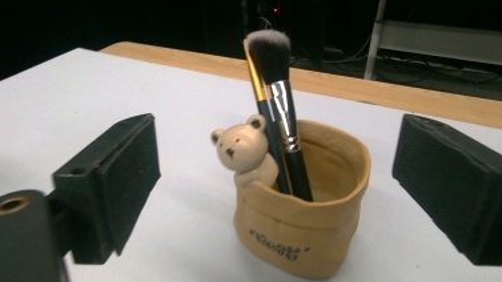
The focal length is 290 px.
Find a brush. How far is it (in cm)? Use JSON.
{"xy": [268, 41], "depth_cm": 18.0}
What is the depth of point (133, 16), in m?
1.391
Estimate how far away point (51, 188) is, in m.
0.272
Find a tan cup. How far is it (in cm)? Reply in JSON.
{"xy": [297, 232], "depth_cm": 15.4}
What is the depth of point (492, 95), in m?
1.510
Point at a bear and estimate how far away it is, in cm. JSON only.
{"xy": [240, 141], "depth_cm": 14.7}
